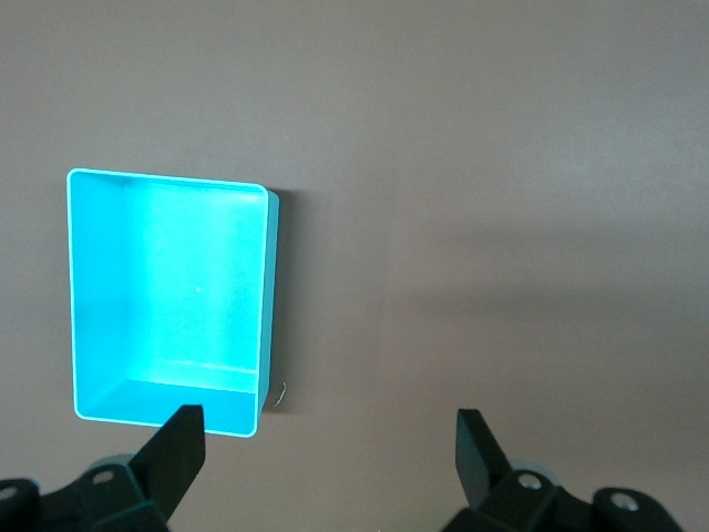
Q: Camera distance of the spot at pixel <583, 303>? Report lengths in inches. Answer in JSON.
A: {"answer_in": 23.9}
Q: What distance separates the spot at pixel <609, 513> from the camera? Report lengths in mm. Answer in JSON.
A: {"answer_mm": 93}
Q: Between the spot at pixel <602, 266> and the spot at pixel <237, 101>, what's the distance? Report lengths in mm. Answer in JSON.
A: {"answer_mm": 551}
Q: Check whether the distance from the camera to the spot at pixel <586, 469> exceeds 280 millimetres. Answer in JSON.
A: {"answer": true}
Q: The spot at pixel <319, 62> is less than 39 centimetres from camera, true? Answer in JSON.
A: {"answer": false}
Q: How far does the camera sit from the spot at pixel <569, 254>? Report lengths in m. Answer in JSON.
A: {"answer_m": 0.596}
